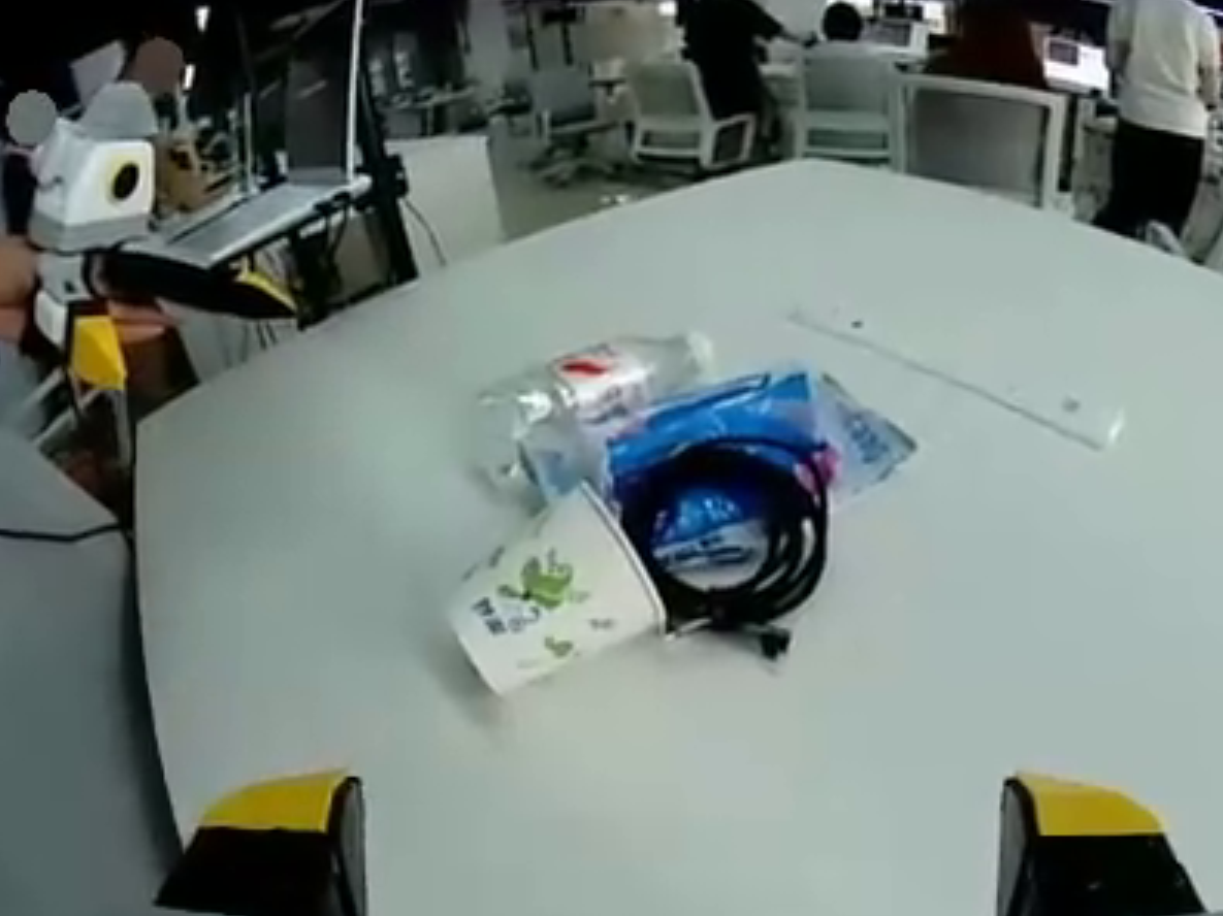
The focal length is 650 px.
<question>Suppose the long white strip near column 955, row 379 doesn't move. Would the cup near column 552, row 601 have to travel farther from the camera or closer to the camera to reach it?</question>
<answer>Farther</answer>
<question>Relative to the photo, should the cup near column 552, row 601 be pushed down or up so it arrives at the packet near column 797, row 431?</question>
<answer>Up</answer>
<question>The gripper's maximum opening is 3 centimeters. Is the cup near column 552, row 601 too wide to go between the fingers?</question>
<answer>Yep</answer>
<question>Centring the long white strip near column 955, row 379 horizontally in the frame: does it need to travel right or left?</question>
<answer>Left</answer>
